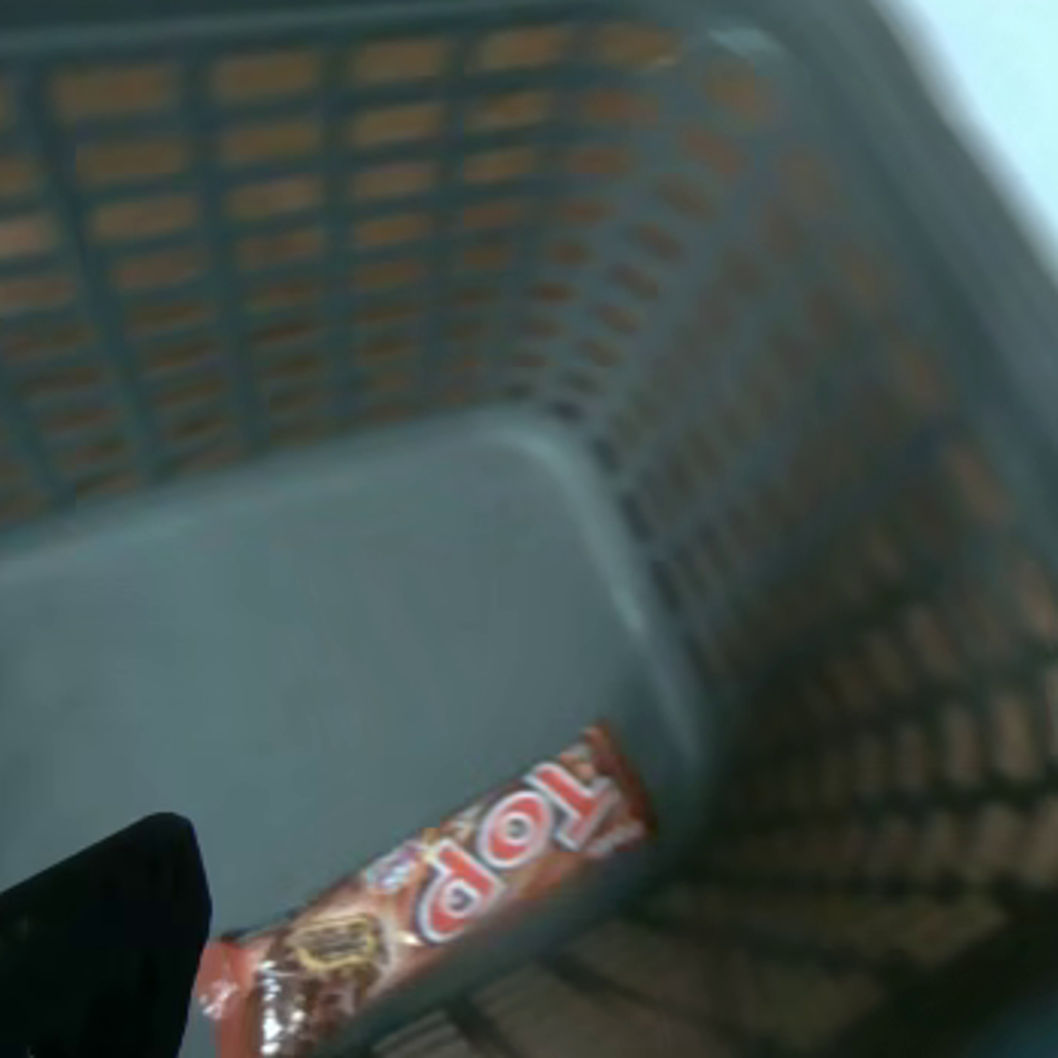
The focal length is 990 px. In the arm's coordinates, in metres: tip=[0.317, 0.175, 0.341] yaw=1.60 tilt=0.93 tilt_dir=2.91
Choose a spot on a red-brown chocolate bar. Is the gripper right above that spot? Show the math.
Red-brown chocolate bar: at (298, 974)
Going straight down, the gripper lands at: (381, 941)
Error right in the image ≈ -0.026 m
Error up in the image ≈ -0.011 m
Image right, in the arm's axes = (cos(yaw), sin(yaw)) = (cos(1.60), sin(1.60)) = (-0.029, 1.000)
Image up, in the arm's axes = (-sin(yaw), cos(yaw)) = (-1.000, -0.029)
Move = error right × image right + error up × image up = -0.026 × (-0.029, 1.000) + (-0.011) × (-1.000, -0.029) = (0.012, -0.026) m
Target = tip + move = (0.317, 0.175) + (0.012, -0.026) = (0.329, 0.149) m
Length of the move = √(0.012² + (-0.026)²) = 0.029 m
Lined up (within 0.02 m)? 0.029 ≥ 0.02, so no
